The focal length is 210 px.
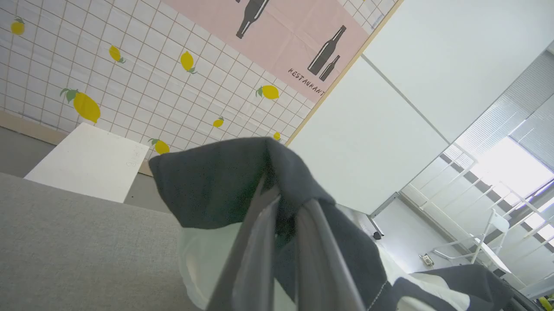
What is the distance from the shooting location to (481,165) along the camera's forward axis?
2754mm

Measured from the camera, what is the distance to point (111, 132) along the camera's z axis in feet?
2.453

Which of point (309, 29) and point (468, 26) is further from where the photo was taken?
point (468, 26)

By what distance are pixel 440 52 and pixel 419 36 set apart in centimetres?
18.8

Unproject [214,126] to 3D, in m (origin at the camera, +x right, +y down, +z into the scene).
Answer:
(-0.231, -0.083, 0.815)

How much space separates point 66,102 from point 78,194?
535 mm

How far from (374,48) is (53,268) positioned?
3.939 feet

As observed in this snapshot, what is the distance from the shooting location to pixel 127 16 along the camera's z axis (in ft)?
1.880

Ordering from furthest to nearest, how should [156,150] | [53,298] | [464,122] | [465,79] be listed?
[464,122] → [465,79] → [156,150] → [53,298]

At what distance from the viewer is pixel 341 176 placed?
56.46 inches

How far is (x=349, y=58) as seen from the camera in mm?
770

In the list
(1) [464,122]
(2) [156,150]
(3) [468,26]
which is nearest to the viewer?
(2) [156,150]

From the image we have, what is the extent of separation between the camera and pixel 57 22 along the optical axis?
21.33 inches

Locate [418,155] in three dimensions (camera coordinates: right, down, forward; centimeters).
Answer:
(102.8, 4.9, 150.5)

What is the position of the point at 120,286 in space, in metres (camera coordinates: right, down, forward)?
(-0.194, 0.175, 0.260)

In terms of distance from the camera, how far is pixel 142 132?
0.770m

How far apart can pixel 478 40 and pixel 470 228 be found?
2940 millimetres

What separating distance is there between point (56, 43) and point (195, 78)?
15.08 inches

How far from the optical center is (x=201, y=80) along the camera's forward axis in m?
0.710

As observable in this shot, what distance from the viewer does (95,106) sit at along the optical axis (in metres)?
0.685

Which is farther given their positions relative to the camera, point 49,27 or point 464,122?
point 464,122

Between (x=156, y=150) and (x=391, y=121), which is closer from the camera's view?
(x=156, y=150)

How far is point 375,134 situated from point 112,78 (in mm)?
1286
